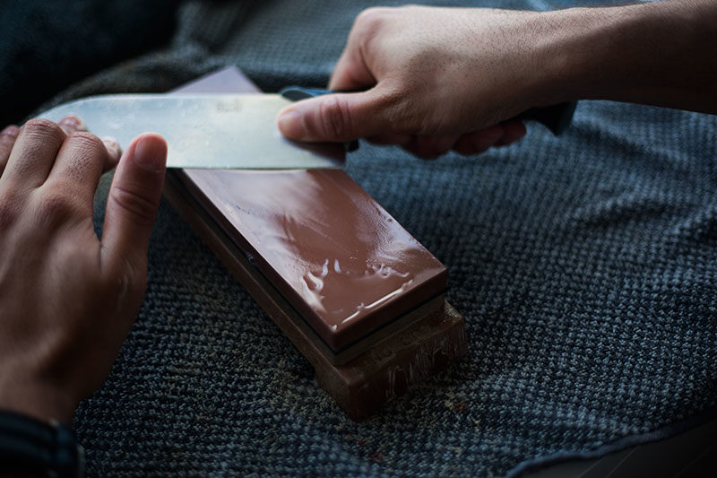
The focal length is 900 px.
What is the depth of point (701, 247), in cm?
47.3
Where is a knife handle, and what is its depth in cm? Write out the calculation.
Pixel: (539, 116)
Edge pixels: (279, 91), (572, 118)
Apparent span = √((572 - 279)² + (118 - 91)²) = 294 px
Real span ≈ 16.3 cm
Depth = focal length × real span / apparent span = 900 × 16.3 / 294 = 49.9 cm
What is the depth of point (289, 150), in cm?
47.0
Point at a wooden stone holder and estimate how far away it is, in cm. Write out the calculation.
Pixel: (333, 369)
Edge pixels: (180, 90), (414, 383)
Apparent span = √((414 - 180)² + (383 - 90)²) = 375 px
Real span ≈ 17.8 cm
Depth = focal length × real span / apparent span = 900 × 17.8 / 375 = 42.7 cm
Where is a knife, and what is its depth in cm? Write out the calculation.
Pixel: (226, 126)
Edge pixels: (39, 116), (556, 134)
Apparent span = √((556 - 39)² + (134 - 116)²) = 517 px
Real span ≈ 27.4 cm
Depth = focal length × real span / apparent span = 900 × 27.4 / 517 = 47.7 cm
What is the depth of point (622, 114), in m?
0.552
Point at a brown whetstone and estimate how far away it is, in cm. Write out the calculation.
Pixel: (275, 286)
Edge pixels: (181, 90), (428, 375)
Apparent span = √((428 - 181)² + (375 - 90)²) = 377 px
Real span ≈ 17.8 cm
Depth = focal length × real span / apparent span = 900 × 17.8 / 377 = 42.5 cm
